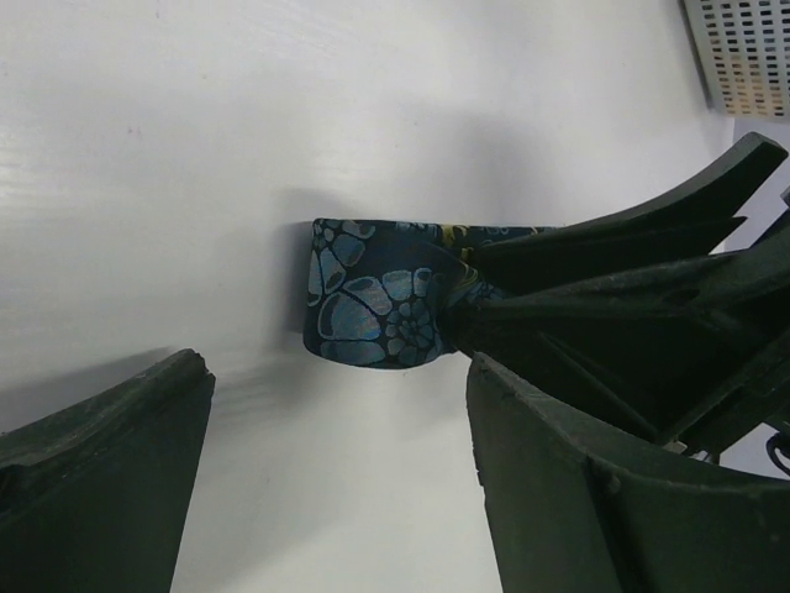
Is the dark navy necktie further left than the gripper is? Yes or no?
no
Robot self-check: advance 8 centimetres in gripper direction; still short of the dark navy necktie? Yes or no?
no
